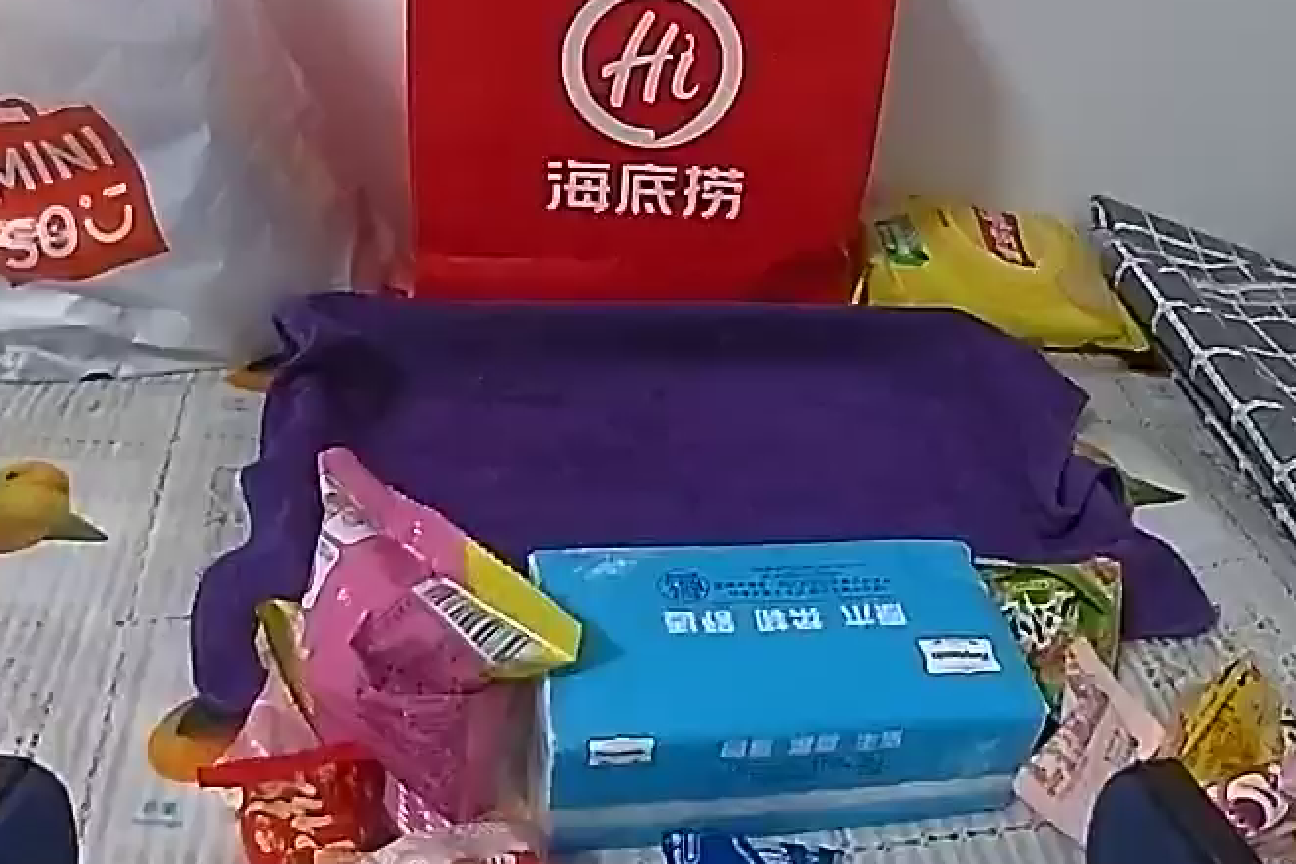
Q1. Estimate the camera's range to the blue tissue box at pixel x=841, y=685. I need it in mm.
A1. approx. 351 mm

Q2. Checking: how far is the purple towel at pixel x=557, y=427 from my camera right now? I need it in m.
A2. approx. 0.559 m

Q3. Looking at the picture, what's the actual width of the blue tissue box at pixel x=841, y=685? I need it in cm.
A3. approx. 9.3 cm

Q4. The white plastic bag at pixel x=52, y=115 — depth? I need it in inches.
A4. approx. 19.0 in

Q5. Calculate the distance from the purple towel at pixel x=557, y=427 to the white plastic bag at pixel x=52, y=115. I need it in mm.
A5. approx. 269 mm

